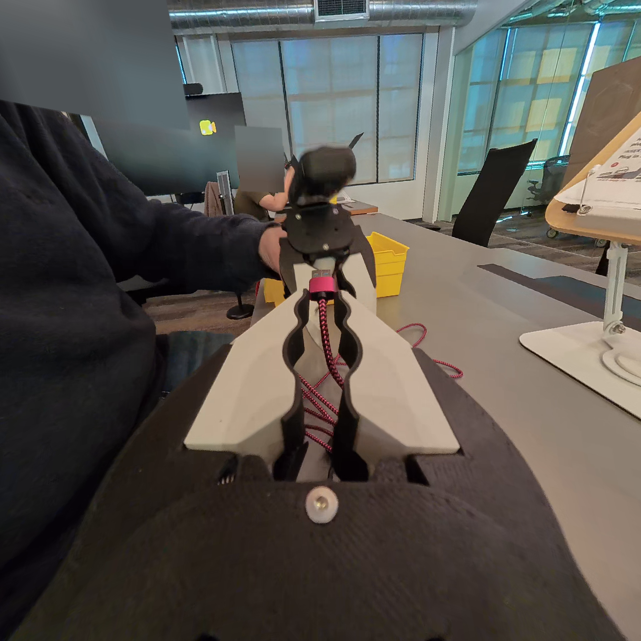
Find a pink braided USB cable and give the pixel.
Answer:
[327,343]

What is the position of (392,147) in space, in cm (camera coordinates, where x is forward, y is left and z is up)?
(489.6, -130.4, 315.1)

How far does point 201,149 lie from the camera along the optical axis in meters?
3.211

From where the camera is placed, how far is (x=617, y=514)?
0.642 feet

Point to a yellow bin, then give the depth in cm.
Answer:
(390, 266), 53.9 cm

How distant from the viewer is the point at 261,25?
11.267 feet

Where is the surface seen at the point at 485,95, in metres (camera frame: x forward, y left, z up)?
(4.391, -2.701, 3.677)

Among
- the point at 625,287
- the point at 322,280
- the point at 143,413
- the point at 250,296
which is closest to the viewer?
the point at 322,280

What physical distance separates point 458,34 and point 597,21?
2040mm

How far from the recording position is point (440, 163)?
4.697 m

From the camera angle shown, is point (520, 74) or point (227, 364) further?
point (520, 74)

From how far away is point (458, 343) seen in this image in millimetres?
405

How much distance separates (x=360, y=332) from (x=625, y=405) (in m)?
0.354

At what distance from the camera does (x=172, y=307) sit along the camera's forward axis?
245.2 cm

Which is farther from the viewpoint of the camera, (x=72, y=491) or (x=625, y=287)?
(x=625, y=287)

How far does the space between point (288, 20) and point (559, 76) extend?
434.0 cm

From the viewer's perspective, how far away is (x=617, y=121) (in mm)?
2574

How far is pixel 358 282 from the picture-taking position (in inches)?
10.88

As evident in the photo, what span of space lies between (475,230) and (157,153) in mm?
3603
